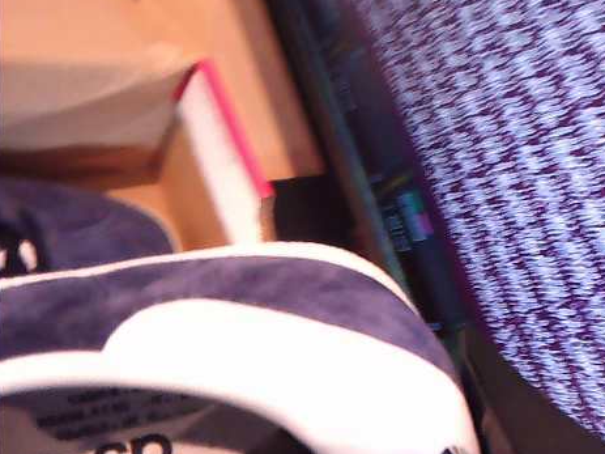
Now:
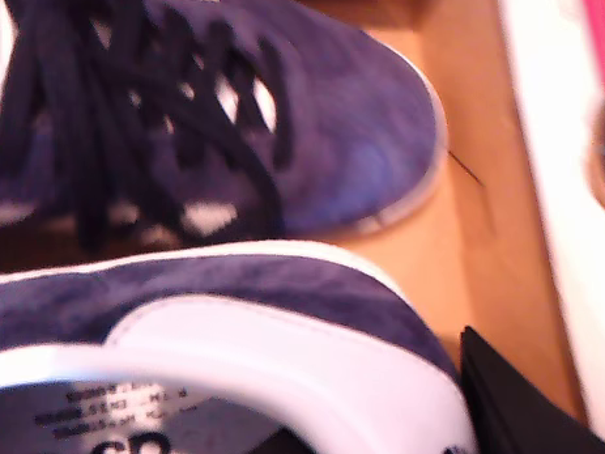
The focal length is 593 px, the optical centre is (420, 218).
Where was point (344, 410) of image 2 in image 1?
moved
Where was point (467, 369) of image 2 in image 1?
on the gripper
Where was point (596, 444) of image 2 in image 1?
on the gripper
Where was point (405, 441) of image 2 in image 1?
moved
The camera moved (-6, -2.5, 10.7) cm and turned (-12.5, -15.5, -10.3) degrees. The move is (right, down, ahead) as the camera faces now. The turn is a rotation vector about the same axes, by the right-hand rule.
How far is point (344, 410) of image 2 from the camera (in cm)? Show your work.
In image 1: it moved, so can't triangulate
Depth by eye ~ 7.5 cm
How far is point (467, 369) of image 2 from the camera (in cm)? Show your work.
In image 1: it moves with the camera, so can't triangulate
Depth by eye ~ 11.0 cm
